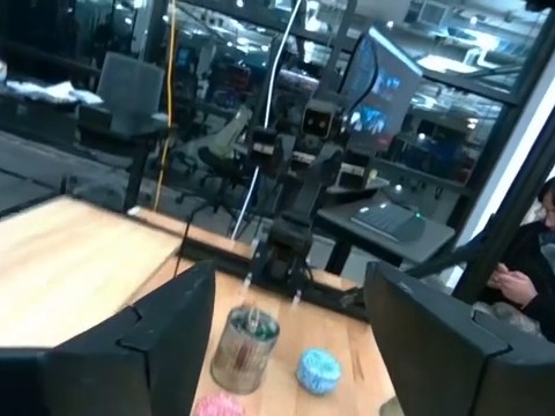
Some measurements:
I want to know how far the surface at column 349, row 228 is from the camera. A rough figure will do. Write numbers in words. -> One hundred eighteen centimetres.
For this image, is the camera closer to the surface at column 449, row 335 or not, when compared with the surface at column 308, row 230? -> Yes.
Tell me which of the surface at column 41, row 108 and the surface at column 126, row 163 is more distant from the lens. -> The surface at column 126, row 163.
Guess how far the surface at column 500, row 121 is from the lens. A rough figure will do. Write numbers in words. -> Three hundred sixty-four centimetres.
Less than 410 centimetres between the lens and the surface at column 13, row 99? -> Yes.
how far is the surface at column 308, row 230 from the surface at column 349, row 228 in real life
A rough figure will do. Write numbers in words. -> Forty-six centimetres.
